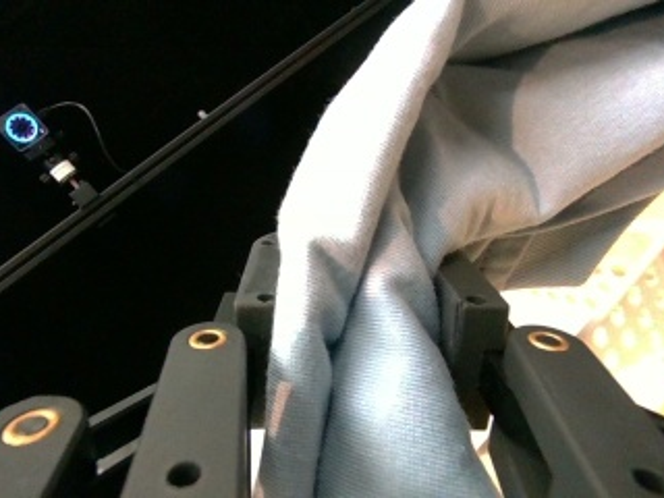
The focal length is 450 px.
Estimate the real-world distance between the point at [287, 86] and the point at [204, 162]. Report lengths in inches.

About 10.7 in.

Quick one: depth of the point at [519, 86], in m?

It's roughly 0.099 m from the lens.

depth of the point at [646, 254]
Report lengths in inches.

The point at [646, 254] sits about 9.2 in away.

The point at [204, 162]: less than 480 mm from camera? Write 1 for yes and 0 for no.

0

